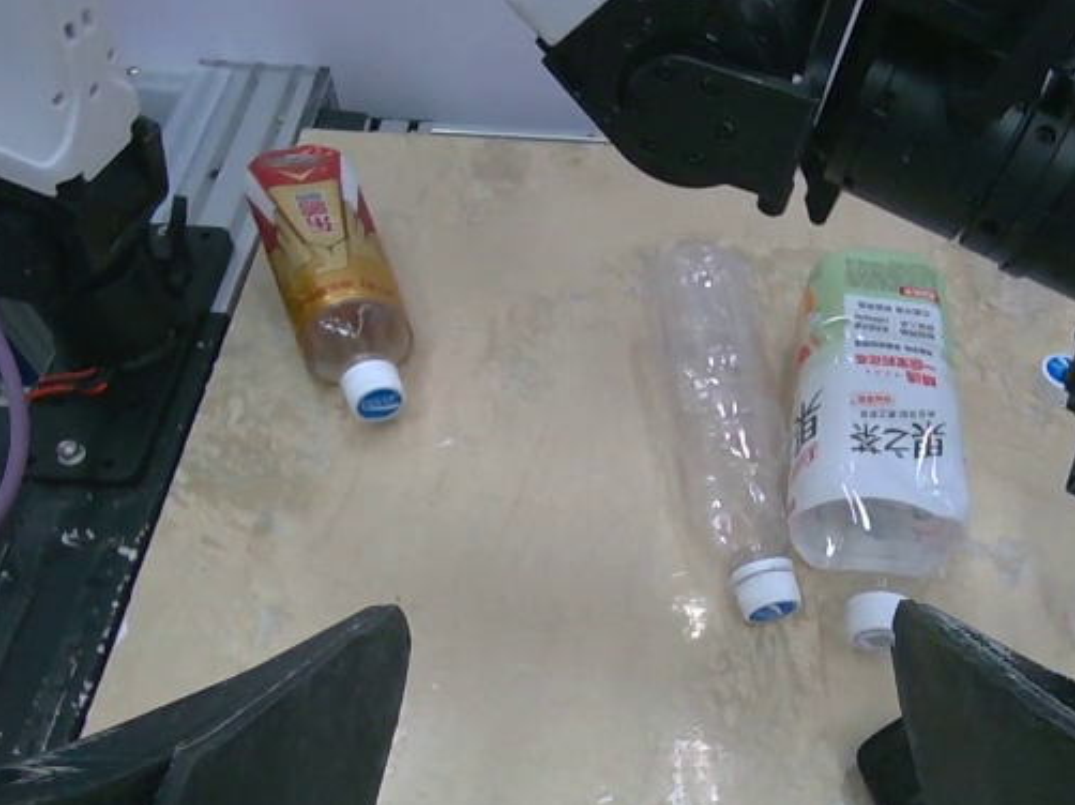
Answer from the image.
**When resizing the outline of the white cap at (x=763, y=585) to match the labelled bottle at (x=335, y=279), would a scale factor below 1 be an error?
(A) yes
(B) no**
(A)

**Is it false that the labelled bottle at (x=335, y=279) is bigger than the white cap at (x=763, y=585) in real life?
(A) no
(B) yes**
(A)

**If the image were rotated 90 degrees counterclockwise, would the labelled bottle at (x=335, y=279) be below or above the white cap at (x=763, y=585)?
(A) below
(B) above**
(A)

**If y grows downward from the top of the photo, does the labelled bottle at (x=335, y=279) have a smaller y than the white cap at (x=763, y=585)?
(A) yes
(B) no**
(A)

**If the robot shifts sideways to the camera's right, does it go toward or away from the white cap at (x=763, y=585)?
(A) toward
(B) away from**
(A)

